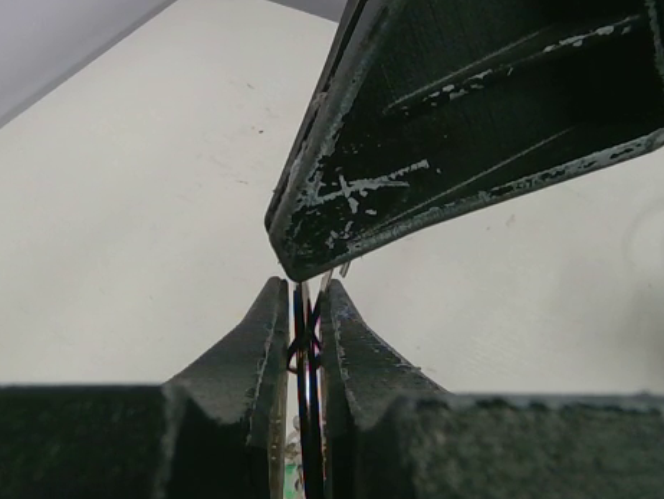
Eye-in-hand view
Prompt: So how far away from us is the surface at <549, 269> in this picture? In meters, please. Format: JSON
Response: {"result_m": 0.505}

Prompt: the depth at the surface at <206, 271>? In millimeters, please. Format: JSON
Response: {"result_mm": 503}

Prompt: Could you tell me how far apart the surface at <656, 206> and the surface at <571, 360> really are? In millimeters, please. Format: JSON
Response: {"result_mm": 200}

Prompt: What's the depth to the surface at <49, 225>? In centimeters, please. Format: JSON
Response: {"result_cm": 53.0}

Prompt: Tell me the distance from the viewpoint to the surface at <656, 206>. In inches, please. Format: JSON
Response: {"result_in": 21.6}

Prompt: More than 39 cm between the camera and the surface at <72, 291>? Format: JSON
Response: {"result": true}

